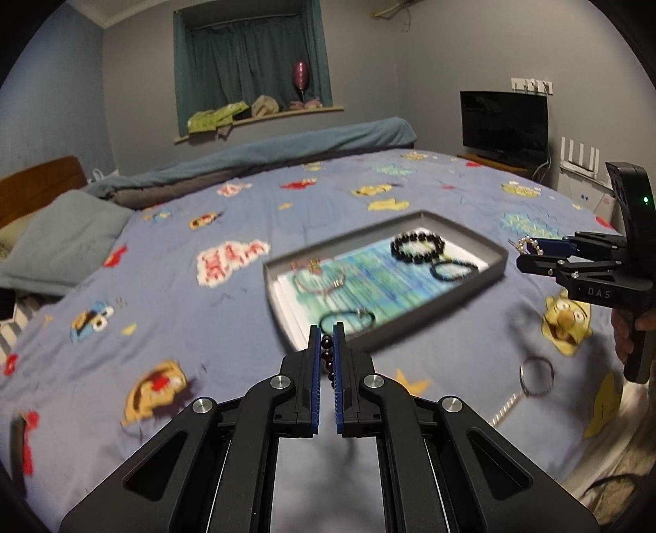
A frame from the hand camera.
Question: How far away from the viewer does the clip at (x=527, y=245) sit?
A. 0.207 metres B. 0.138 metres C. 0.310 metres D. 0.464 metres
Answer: A

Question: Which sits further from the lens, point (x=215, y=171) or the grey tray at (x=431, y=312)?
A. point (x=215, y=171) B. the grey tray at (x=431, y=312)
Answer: A

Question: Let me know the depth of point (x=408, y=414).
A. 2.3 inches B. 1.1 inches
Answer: A

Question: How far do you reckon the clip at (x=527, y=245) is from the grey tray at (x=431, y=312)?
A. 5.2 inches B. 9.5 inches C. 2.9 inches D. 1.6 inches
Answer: A

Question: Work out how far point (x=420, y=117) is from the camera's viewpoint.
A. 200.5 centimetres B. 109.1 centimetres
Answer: A

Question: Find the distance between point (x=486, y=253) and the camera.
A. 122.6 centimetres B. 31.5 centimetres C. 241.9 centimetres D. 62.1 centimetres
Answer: B

